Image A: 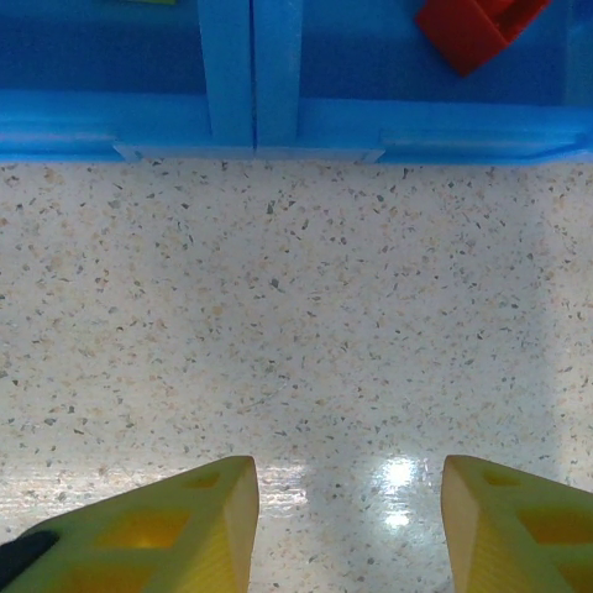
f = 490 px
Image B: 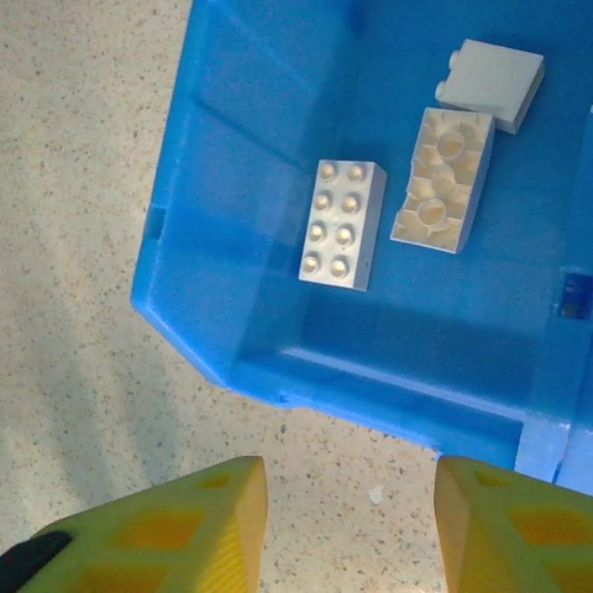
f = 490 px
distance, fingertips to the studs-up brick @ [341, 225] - 0.168 metres
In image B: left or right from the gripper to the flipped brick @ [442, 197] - right
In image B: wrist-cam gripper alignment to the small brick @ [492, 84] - 0.067 metres to the right and 0.064 metres up
